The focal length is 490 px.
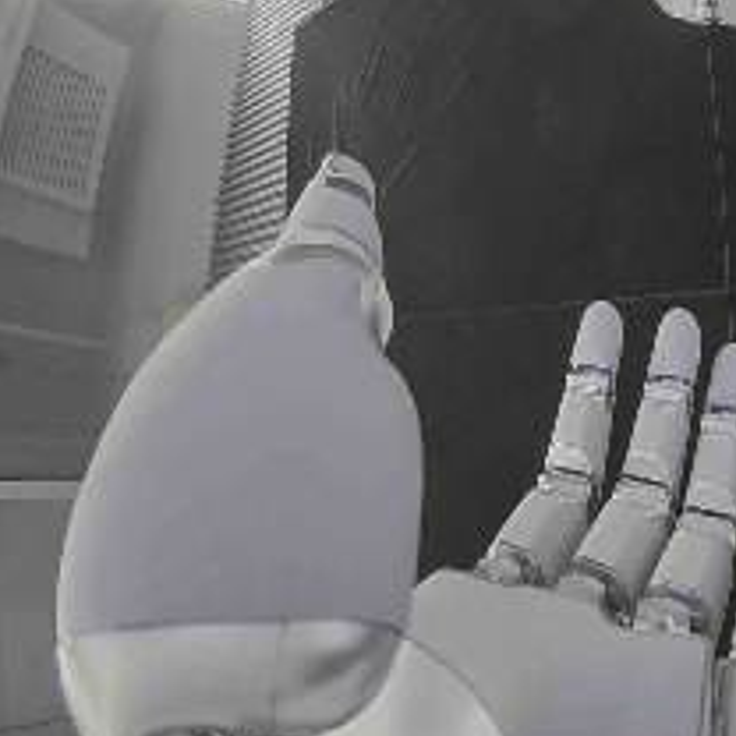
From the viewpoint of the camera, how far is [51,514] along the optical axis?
1.702 metres

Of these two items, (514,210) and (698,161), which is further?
(514,210)

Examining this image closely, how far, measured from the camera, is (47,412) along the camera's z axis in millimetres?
1905

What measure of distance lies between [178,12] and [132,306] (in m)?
1.128

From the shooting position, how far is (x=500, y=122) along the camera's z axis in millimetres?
869

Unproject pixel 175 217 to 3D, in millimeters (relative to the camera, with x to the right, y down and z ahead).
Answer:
(-916, -544, 2144)

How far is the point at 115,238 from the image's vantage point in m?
2.024

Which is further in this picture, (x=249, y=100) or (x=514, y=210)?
(x=249, y=100)

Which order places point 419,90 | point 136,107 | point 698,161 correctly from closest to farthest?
point 698,161 → point 419,90 → point 136,107

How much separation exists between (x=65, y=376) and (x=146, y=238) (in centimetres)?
61.6

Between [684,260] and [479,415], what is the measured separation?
1.461ft

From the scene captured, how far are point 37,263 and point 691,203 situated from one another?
2.262 m

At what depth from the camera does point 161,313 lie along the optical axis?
2.181m

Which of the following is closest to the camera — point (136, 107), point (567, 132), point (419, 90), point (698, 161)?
point (698, 161)

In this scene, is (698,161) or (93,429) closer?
(698,161)

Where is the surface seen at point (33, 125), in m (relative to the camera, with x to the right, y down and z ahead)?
(-1.400, -0.739, 1.654)

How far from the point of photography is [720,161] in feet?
1.919

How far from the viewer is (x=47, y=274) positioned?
184.8 centimetres

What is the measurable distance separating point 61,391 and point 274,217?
1.283 m

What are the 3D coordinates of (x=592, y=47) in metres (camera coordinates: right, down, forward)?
(0.398, -0.468, 0.727)

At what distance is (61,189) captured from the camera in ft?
5.974

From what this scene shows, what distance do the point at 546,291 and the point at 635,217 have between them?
0.627ft

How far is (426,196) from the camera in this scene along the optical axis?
3.279ft
